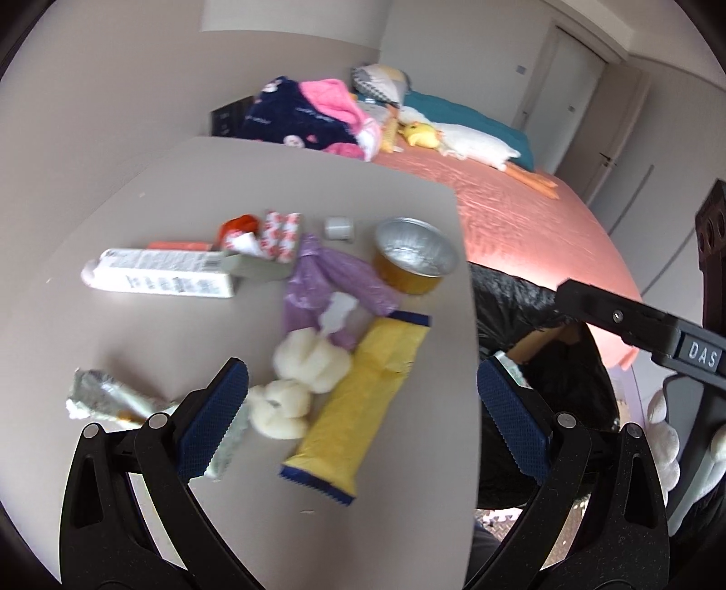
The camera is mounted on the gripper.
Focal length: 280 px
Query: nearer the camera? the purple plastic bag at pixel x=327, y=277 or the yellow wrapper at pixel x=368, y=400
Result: The yellow wrapper
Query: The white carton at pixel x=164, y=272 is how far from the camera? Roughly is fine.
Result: 182 mm
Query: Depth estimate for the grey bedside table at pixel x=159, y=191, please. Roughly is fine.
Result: 286 mm
